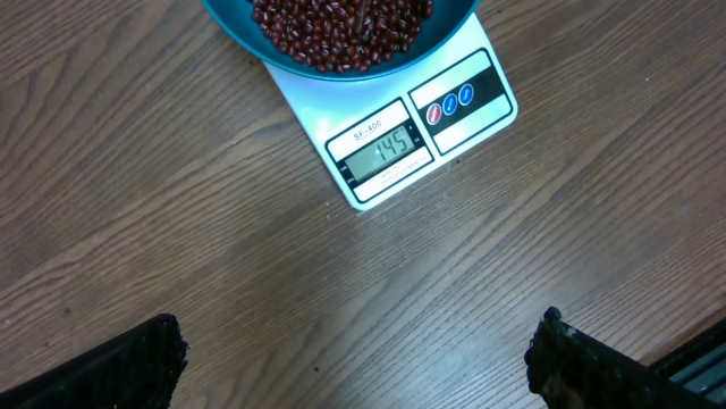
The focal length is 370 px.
What horizontal-and-vertical displacement aligns the gripper with the white scale at x=391, y=124 in millimetres? Positive means right and up.
(21, 4)
I need to line up with the display at x=391, y=147. How far sideways in millimetres? Count right as positive.
22
Work out how far the display at x=391, y=147 is from the camera's viewpoint. (in millimetres)
285
If I'm looking through this camera, how far away is the white scale at x=391, y=124 in millimetres?
279
